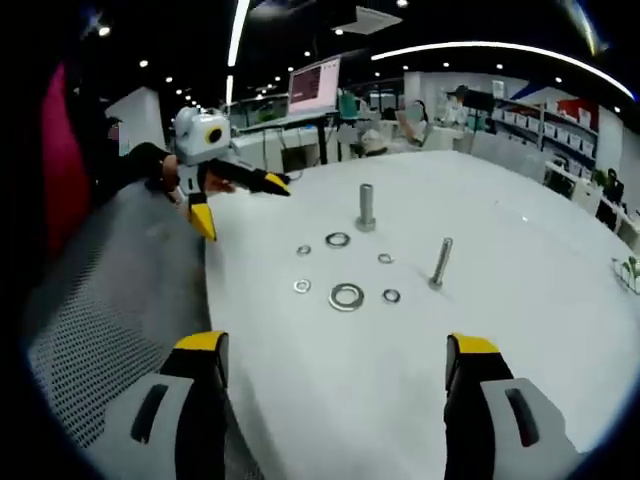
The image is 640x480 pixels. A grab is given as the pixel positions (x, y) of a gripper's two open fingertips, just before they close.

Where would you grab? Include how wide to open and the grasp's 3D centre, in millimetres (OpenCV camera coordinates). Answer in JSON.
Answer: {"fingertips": [[427, 261], [454, 267]], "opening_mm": 30, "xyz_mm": [115, 20, 193]}

